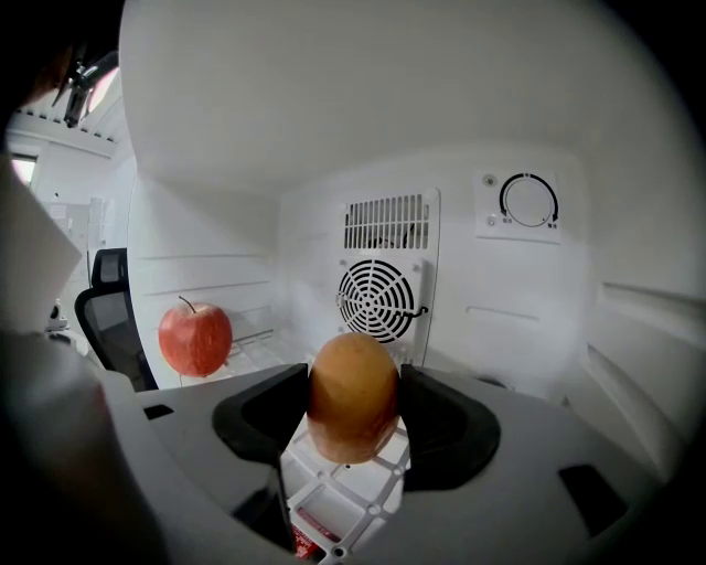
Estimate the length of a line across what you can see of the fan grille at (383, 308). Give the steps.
Physical span ≈ 7.8 cm
Endpoints: (346, 271), (406, 331)
Span in pixels = sqrt((406 - 346)^2 + (331 - 271)^2) = 85 px
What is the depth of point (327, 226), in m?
0.179
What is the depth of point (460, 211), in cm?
10.1
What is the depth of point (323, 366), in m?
0.088
